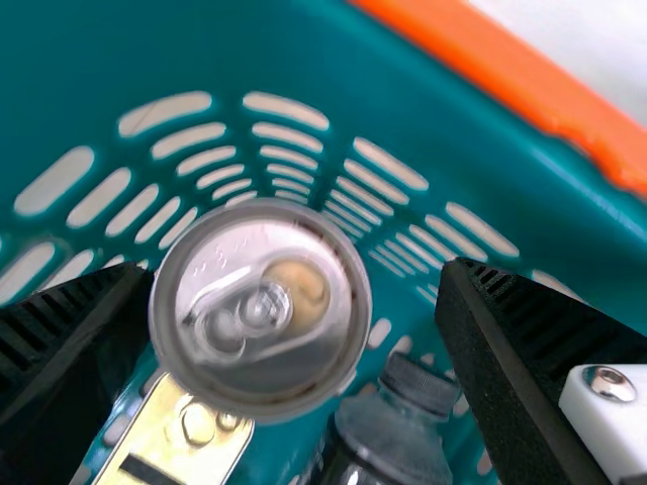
How far off is the can near (x=262, y=308) from whoever took this picture? Answer: 0.095 m
Camera-to-point at (x=294, y=267) range? Answer: 0.096 m
For this image, determine the depth of the point at (x=196, y=93). Answer: 0.102 m
Quick one: depth of the point at (x=48, y=424)? Answer: 0.069 m
Under 0.18 m from the camera, the point at (x=283, y=61)? Answer: yes
what is distance of the point at (x=13, y=102) to the camera Answer: 0.073 m
